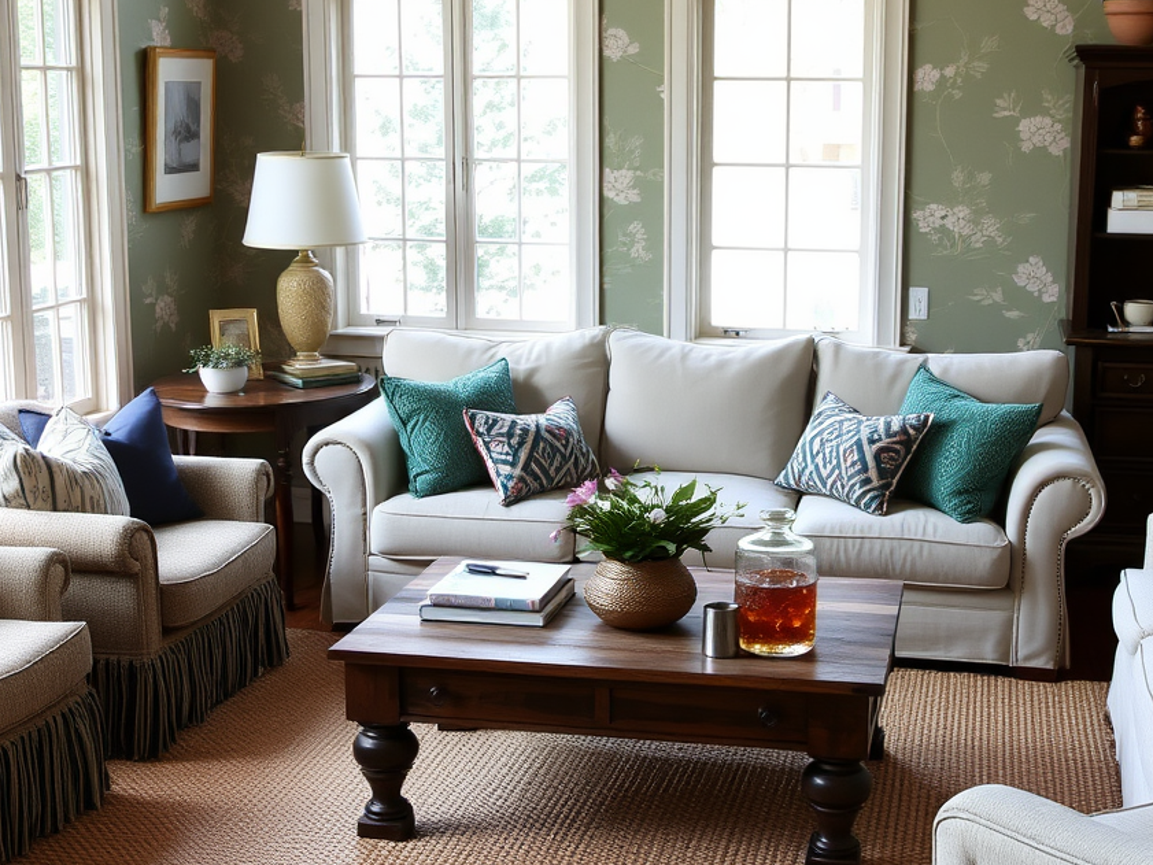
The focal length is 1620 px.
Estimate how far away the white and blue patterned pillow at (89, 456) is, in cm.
413.3
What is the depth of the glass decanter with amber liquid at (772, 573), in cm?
344.7
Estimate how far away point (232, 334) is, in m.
5.496
